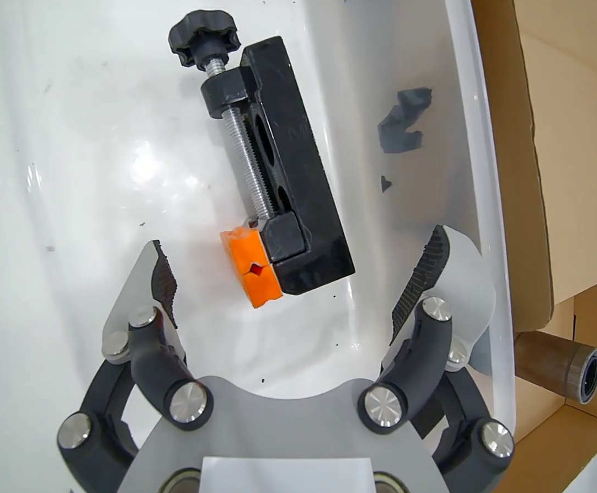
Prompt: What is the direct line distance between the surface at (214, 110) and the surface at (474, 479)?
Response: Roughly 15.2 centimeters

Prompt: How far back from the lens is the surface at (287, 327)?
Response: Roughly 17.9 centimeters

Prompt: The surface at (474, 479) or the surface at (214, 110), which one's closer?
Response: The surface at (474, 479)

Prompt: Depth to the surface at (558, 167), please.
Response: Roughly 17.7 centimeters

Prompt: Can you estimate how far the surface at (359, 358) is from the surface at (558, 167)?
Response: Roughly 20.2 centimeters

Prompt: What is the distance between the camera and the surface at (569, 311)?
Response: Roughly 29.3 centimeters

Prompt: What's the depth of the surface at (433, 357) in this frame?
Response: Roughly 7.0 centimeters

